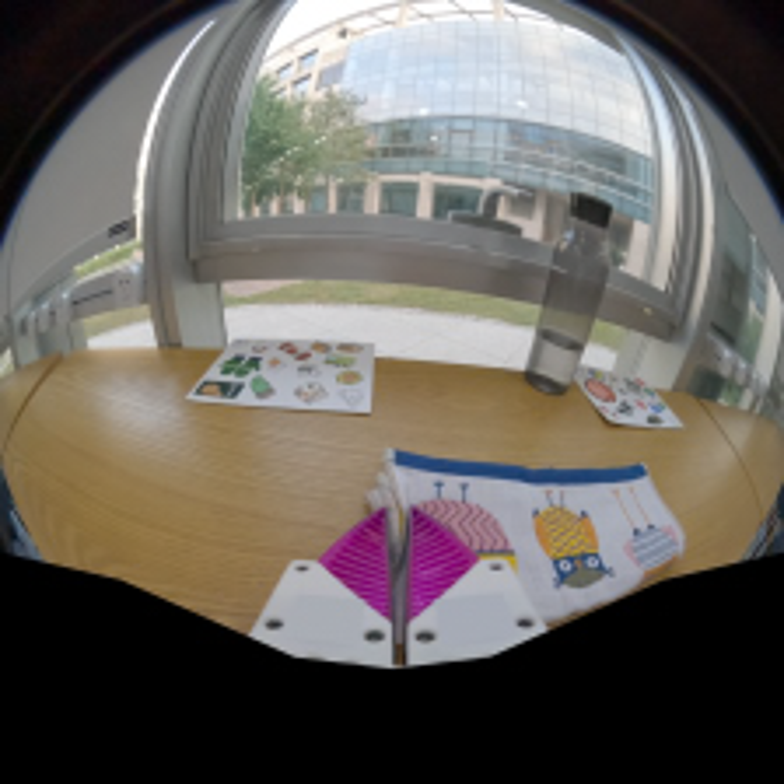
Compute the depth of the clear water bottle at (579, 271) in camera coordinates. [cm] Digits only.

27.2

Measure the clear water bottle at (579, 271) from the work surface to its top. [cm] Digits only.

24.1

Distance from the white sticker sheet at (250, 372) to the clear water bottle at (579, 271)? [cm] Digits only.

40.0

